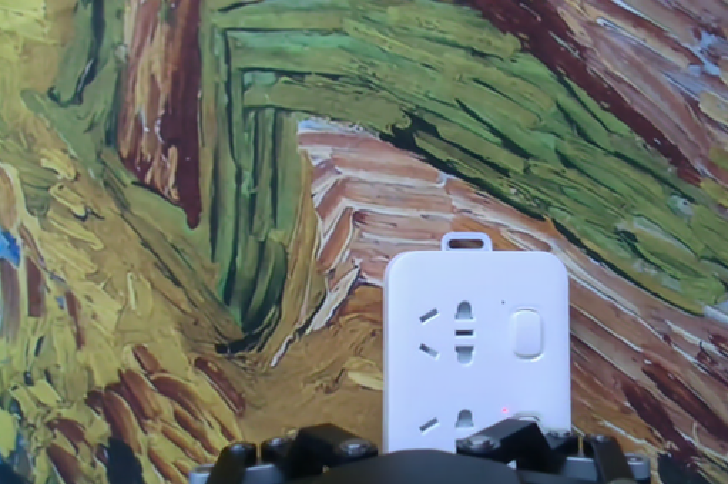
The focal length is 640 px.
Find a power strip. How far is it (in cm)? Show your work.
Pixel: (475, 298)
Endpoints: (385, 342), (567, 342)
Span in pixels = 567 - 385 = 182 px
Actual span: about 7.2 cm
Distance from the camera = focal length * actual span / span in pixels = 640 * 7.2 / 182 = 25.3 cm
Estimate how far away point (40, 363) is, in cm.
25.2
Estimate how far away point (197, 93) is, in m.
0.264
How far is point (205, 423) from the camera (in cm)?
26.1
